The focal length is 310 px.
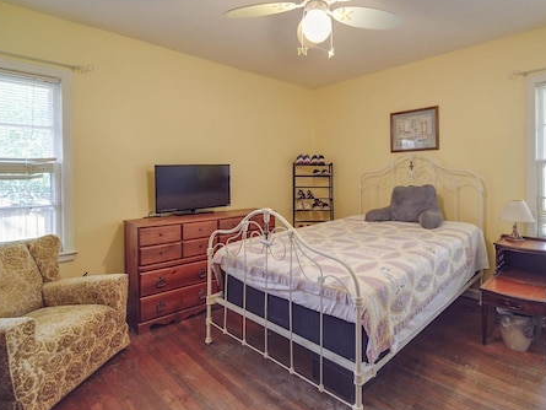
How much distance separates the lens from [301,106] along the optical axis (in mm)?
4509

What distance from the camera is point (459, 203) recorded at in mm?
3174

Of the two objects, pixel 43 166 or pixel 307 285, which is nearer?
pixel 307 285

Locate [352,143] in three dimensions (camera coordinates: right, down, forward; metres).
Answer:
(1.12, -0.87, 4.15)

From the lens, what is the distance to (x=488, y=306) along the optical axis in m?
2.40

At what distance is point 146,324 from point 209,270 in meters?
0.86

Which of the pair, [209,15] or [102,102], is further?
[102,102]

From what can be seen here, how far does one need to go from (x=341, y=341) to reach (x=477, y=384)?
1027 millimetres

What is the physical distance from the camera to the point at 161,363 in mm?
2450

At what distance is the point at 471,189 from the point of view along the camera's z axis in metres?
3.06

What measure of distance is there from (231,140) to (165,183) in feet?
3.31

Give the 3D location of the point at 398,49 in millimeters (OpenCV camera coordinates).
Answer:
(1334, -1654, 3027)

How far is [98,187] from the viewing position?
3.08 meters

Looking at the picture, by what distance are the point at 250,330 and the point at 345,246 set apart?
3.61 ft

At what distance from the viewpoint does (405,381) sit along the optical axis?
2.00 metres

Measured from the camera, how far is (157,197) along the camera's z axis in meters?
3.19

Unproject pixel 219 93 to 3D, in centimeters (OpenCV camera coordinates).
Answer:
(-61, -132, 370)

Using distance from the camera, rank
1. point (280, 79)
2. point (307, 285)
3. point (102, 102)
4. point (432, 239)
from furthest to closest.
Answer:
point (280, 79) → point (102, 102) → point (432, 239) → point (307, 285)

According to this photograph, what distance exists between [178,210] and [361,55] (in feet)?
8.42

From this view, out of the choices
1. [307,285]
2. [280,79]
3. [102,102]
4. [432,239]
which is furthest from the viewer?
[280,79]

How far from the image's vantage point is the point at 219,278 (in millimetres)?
2599

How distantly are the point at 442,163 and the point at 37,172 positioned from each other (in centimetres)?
383
